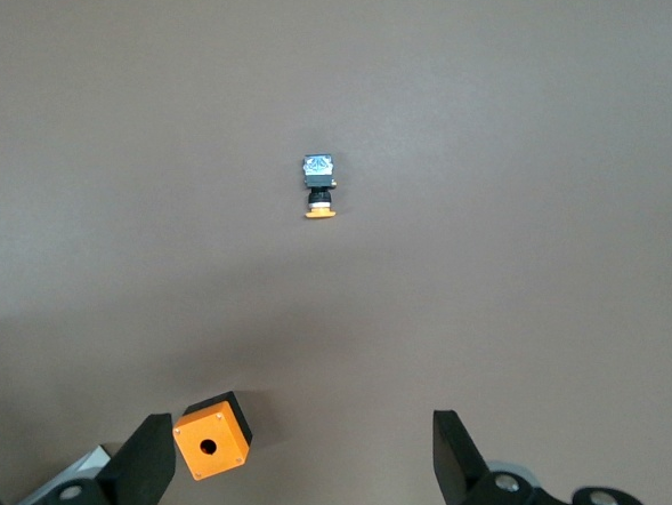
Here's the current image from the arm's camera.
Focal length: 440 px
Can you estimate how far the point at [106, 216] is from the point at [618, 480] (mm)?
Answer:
around 810 millimeters
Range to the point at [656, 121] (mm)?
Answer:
around 565 millimeters
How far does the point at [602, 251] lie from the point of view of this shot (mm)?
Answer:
around 588 millimeters
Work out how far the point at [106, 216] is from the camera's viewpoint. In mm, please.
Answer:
around 583 millimeters
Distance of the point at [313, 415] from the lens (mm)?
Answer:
around 620 millimeters
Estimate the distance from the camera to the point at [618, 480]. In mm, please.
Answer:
around 632 millimeters
